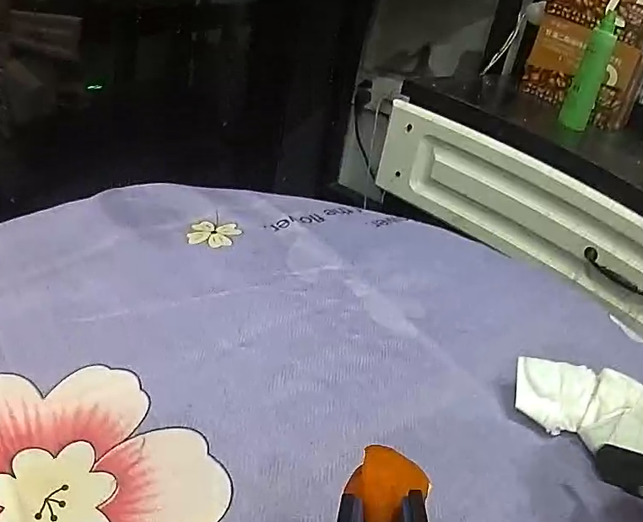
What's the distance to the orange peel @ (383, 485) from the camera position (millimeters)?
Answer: 118
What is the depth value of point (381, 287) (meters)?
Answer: 0.332
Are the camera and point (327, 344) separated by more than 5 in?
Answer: Yes
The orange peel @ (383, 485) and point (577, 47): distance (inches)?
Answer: 33.9
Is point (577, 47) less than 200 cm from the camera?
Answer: Yes
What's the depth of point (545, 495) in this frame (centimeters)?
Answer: 21.6
